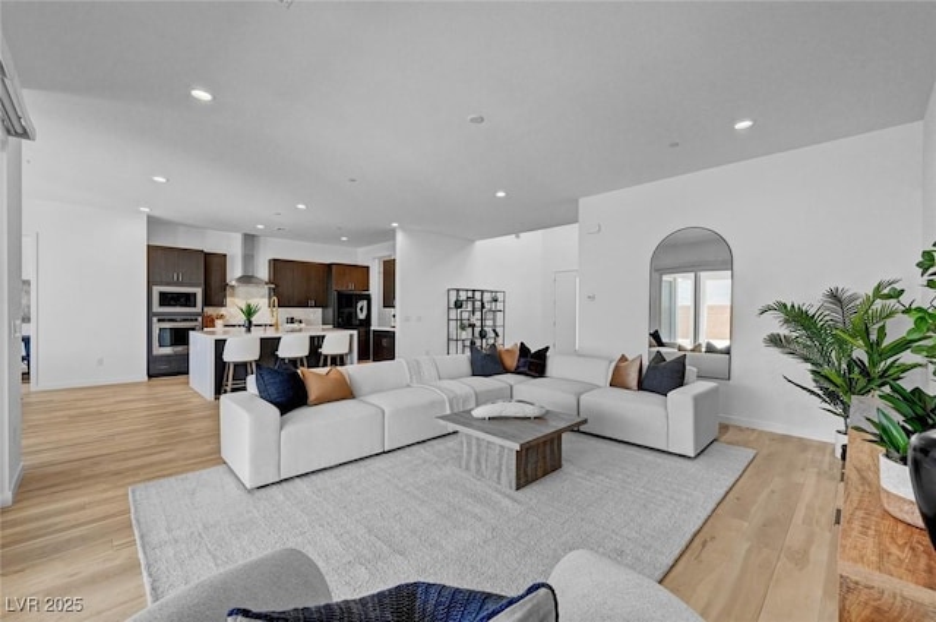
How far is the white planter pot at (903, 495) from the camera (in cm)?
99.4
